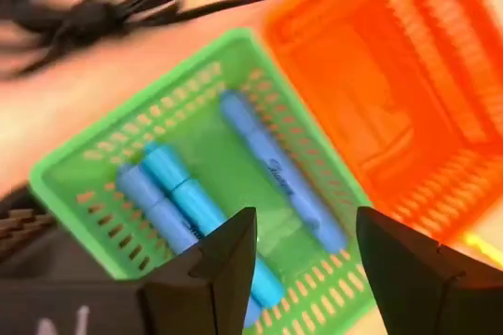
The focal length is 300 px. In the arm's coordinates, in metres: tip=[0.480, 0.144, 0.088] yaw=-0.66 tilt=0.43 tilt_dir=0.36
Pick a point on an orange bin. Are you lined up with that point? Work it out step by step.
Orange bin: at (401, 66)
Going straight down, the gripper lands at: (266, 201)
Error right in the picture ≈ 0.094 m
Error up in the picture ≈ 0.092 m
Picture right, in the arm's axes = (cos(yaw), sin(yaw)) = (cos(-0.66), sin(-0.66)) = (0.790, -0.613)
Picture up, in the arm's axes = (-sin(yaw), cos(yaw)) = (0.613, 0.790)
Move = error right × picture right + error up × picture up = 0.094 × (0.790, -0.613) + 0.092 × (0.613, 0.790) = (0.131, 0.015) m
Target = tip + move = (0.480, 0.144) + (0.131, 0.015) = (0.611, 0.159) m
Distance to move = √(0.131² + 0.015²) = 0.132 m
Lined up (within 0.02 m)? 0.132 ≥ 0.02, so no
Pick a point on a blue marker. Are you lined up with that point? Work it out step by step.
Blue marker: at (286, 176)
Going straight down, the gripper lands at: (266, 201)
Error right in the picture ≈ 0.009 m
Error up in the picture ≈ 0.016 m
Picture right, in the arm's axes = (cos(yaw), sin(yaw)) = (cos(-0.66), sin(-0.66)) = (0.790, -0.613)
Picture up, in the arm's axes = (-sin(yaw), cos(yaw)) = (0.613, 0.790)
Move = error right × picture right + error up × picture up = 0.009 × (0.790, -0.613) + 0.016 × (0.613, 0.790) = (0.017, 0.007) m
Target = tip + move = (0.480, 0.144) + (0.017, 0.007) = (0.497, 0.151) m
Distance to move = √(0.017² + 0.007²) = 0.018 m
Lined up (within 0.02 m)? 0.018 < 0.02, so yes
